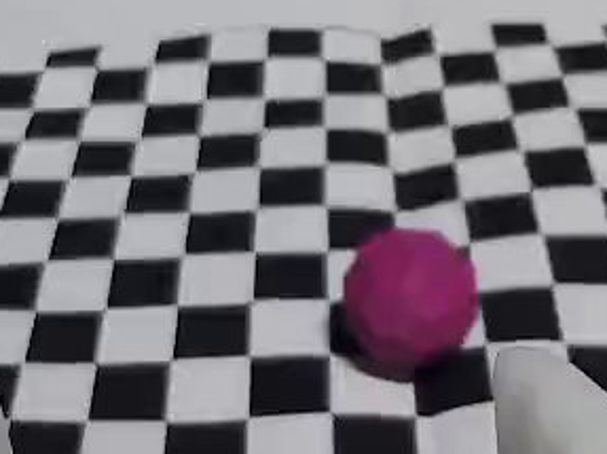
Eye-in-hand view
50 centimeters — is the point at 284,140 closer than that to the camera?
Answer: Yes.
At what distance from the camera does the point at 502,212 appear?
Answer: Around 32.9 centimeters.
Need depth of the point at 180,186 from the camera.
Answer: Depth: 35.2 centimeters.
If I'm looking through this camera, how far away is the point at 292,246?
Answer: The point at 292,246 sits about 32.6 centimeters away.
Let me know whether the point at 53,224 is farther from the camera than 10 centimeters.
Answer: Yes.
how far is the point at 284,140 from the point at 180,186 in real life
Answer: roughly 3.8 centimeters
